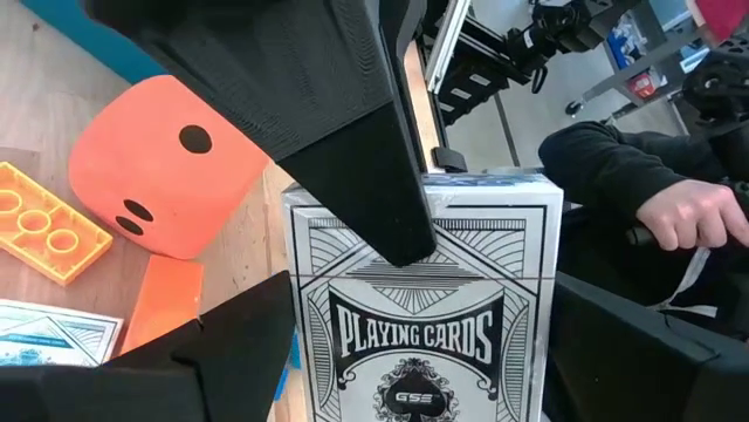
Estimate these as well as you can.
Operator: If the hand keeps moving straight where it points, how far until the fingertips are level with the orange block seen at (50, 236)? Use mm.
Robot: 86
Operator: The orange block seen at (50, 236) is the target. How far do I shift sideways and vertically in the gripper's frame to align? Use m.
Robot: 0.184 to the left, 0.023 down
